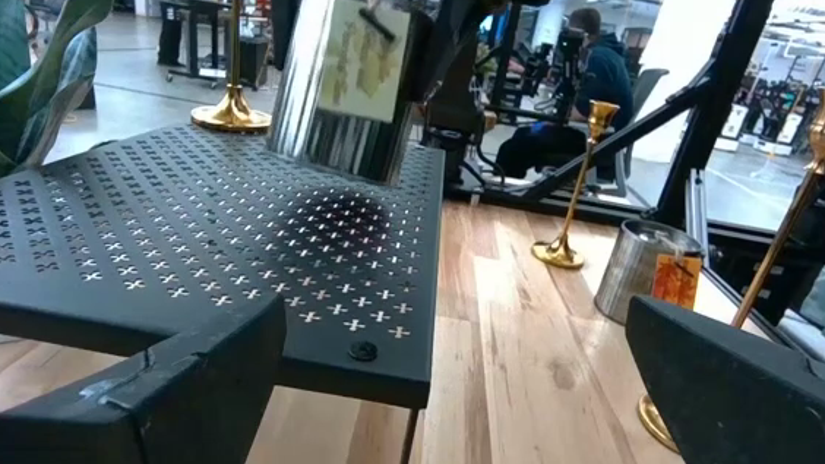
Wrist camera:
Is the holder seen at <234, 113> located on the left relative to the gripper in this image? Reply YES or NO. YES.
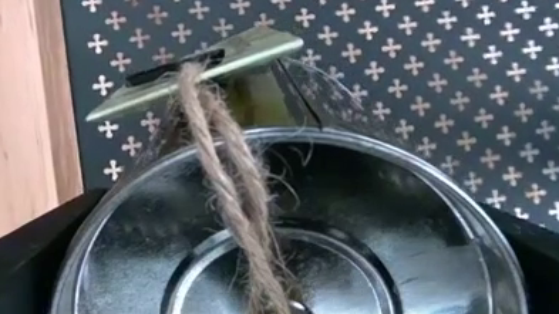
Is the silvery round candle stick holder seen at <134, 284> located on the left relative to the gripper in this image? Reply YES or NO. YES.
